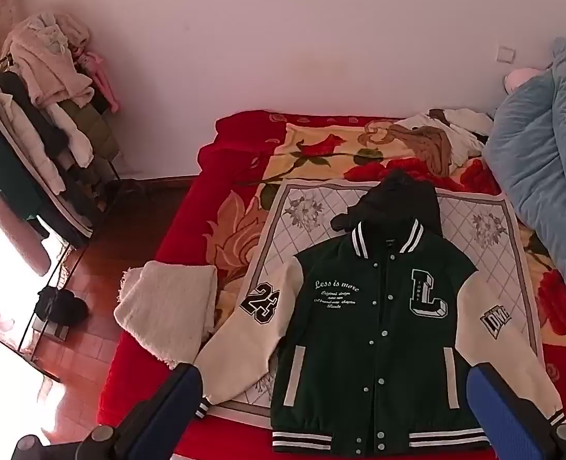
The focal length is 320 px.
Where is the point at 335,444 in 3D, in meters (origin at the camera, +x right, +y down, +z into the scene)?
(0.091, 0.419, 0.524)

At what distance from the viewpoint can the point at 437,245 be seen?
0.801 m

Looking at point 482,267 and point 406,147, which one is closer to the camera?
point 482,267

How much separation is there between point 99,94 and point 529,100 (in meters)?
2.177

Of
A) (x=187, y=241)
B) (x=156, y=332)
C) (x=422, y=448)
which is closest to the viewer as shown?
(x=422, y=448)

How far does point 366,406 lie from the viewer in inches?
22.72

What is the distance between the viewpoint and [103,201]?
78.15 inches

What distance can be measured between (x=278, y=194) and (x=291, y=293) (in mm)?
410

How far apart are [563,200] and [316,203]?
87.8 cm

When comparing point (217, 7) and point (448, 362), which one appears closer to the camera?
point (448, 362)

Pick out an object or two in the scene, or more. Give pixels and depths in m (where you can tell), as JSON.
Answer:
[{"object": "red floral blanket", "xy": [228, 210], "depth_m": 1.083}, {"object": "folded cream towel", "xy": [165, 308], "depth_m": 0.755}, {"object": "green varsity jacket", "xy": [373, 339], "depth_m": 0.682}, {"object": "quilted mat", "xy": [487, 230], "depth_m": 0.852}, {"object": "whole clothes rack", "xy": [36, 126]}]

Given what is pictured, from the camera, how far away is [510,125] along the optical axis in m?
1.005

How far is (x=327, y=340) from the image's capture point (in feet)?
2.304

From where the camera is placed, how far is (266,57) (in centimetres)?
140.7

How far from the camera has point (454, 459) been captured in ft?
1.497

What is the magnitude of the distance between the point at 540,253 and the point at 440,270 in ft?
1.259

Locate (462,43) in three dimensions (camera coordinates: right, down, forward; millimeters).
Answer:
(756, -883, 1107)

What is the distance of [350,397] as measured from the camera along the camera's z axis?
59.5 cm
